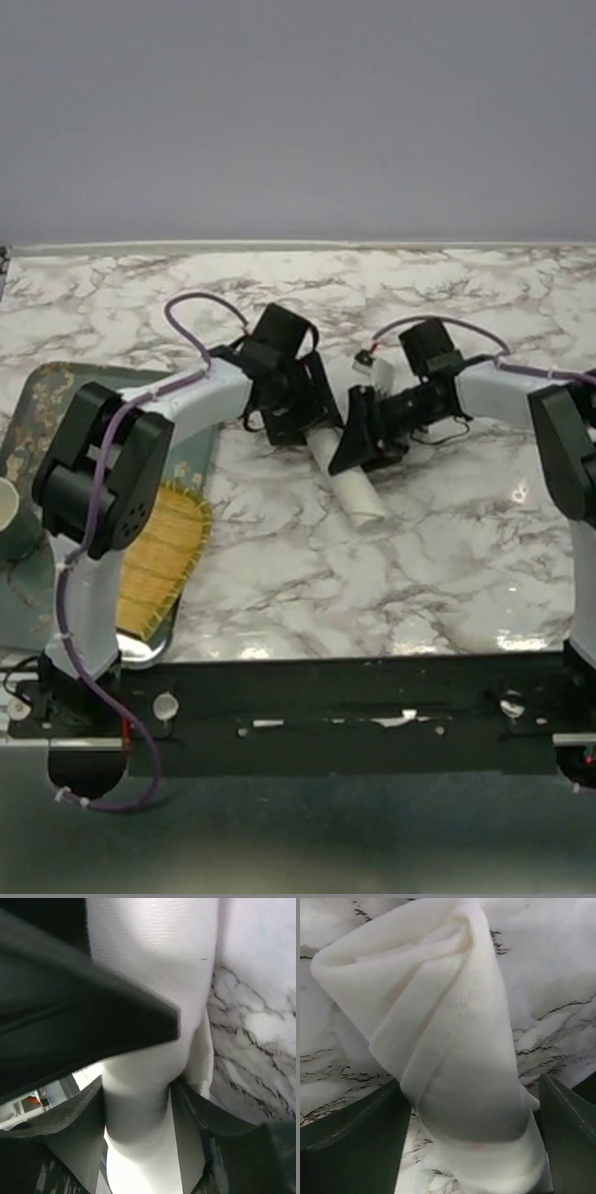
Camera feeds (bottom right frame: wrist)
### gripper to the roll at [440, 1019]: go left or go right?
left

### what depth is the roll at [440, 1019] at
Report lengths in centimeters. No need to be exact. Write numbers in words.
eleven centimetres

